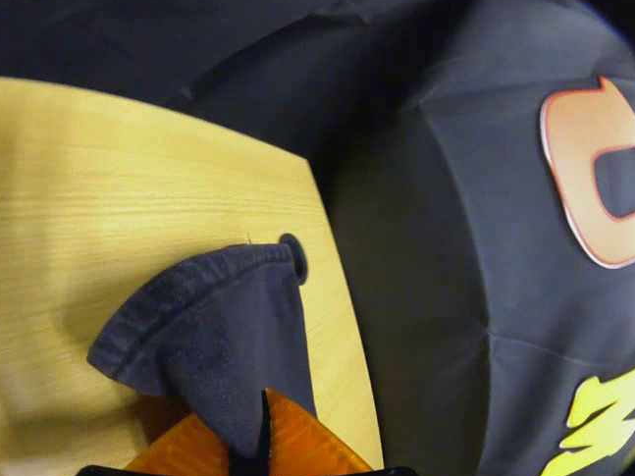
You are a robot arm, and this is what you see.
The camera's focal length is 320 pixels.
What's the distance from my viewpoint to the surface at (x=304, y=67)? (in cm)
43 cm
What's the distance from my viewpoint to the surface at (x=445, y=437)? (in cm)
36 cm
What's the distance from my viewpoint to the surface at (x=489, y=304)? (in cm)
34 cm
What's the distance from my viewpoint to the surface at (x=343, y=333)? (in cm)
35 cm
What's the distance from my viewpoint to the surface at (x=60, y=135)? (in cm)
11 cm
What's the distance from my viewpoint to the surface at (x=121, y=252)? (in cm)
13 cm
